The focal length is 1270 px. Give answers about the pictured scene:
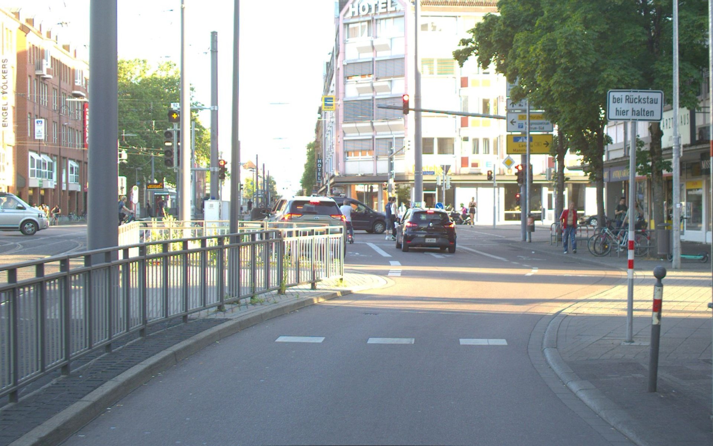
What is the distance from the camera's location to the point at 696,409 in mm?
8762

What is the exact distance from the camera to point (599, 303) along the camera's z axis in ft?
64.1

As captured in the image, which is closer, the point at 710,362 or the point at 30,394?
the point at 30,394

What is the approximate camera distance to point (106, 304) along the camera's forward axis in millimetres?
11177

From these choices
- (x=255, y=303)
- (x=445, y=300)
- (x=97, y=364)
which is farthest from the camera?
(x=445, y=300)

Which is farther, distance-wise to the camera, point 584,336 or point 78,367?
point 584,336

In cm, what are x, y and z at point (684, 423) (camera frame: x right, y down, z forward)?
(219, 135, 841)

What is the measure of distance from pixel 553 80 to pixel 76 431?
26195 millimetres

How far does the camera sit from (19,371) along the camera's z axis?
8.67 meters

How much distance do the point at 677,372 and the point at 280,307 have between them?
685cm

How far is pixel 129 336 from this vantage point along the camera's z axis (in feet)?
39.4

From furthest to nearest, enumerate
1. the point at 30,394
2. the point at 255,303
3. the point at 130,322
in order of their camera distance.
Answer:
the point at 255,303
the point at 130,322
the point at 30,394

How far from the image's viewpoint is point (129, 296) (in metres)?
12.0

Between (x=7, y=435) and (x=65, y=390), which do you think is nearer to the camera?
(x=7, y=435)

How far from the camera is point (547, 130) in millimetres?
52950

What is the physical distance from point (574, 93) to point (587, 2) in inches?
98.2

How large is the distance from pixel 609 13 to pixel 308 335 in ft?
65.0

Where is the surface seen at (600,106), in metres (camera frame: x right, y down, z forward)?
(7.23, -3.26, 37.37)

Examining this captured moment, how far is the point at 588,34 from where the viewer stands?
31058 millimetres

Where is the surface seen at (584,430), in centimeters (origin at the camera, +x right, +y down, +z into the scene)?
(158, 144, 869)

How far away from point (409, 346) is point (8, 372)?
6156 mm

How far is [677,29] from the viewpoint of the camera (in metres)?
33.8

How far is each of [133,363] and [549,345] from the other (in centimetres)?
496
